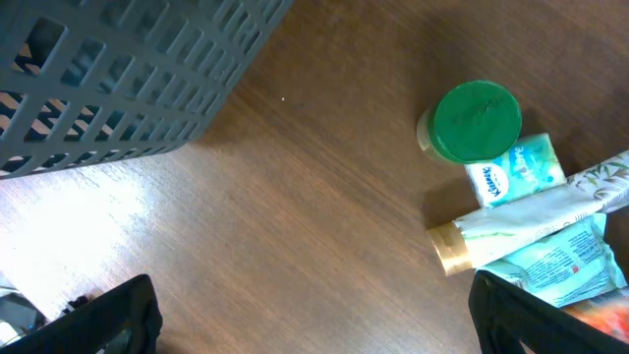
The mint pouch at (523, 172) is, relative to the gripper in this image, on the right.
The position of the gray basket at (123, 68), relative to the mint pouch at (523, 172) in the camera's left/right, up/down and forward/back directions, is 308 mm left, 60 mm up and 110 mm back.
